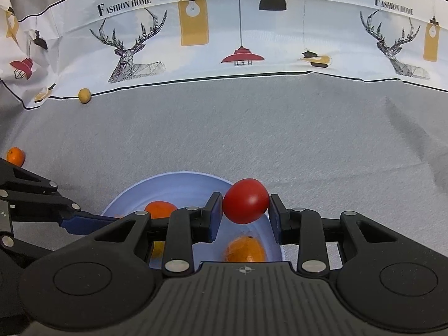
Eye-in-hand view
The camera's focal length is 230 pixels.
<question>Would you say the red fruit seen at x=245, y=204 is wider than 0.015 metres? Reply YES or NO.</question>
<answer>YES</answer>
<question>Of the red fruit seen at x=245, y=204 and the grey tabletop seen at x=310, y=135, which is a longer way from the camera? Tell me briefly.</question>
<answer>The grey tabletop lies farther out.</answer>
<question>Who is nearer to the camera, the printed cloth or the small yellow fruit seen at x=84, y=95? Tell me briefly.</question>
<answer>the small yellow fruit</answer>
